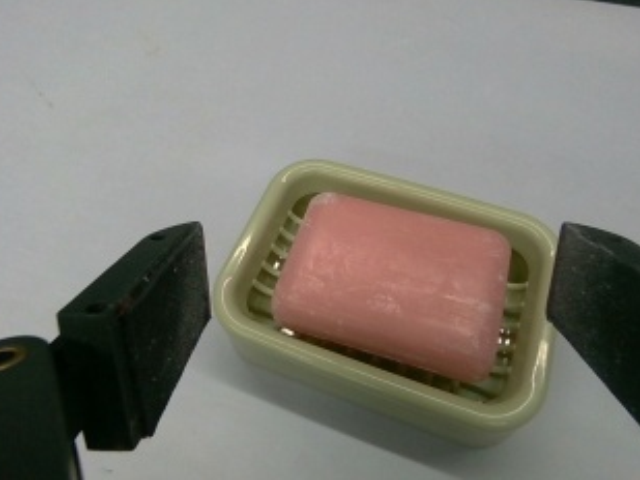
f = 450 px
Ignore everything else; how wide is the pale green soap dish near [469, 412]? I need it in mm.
119 millimetres

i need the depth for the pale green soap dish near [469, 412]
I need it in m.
0.142 metres

